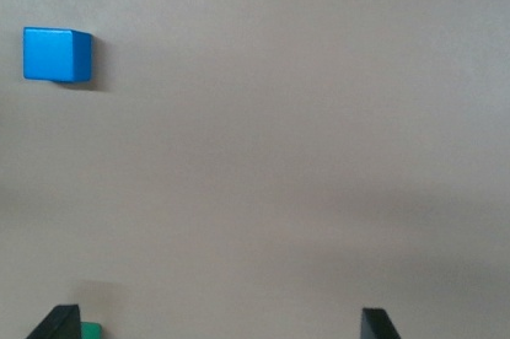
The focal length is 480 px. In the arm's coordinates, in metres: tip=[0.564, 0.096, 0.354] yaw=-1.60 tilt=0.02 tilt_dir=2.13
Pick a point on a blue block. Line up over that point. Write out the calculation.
Blue block: at (55, 53)
Going straight down, the gripper lands at: (250, 159)
Offset right in the image ≈ -0.186 m
Offset up in the image ≈ 0.114 m
Image right, in the arm's axes = (cos(yaw), sin(yaw)) = (cos(-1.60), sin(-1.60)) = (-0.029, -1.000)
Image up, in the arm's axes = (-sin(yaw), cos(yaw)) = (1.000, -0.029)
Move = offset right × image right + offset up × image up = -0.186 × (-0.029, -1.000) + 0.114 × (1.000, -0.029) = (0.119, 0.183) m
Target = tip + move = (0.564, 0.096) + (0.119, 0.183) = (0.683, 0.279) m
Length of the move = √(0.119² + 0.183²) = 0.218 m
Lined up before the move (within 0.02 m)? 0.218 ≥ 0.02, so no
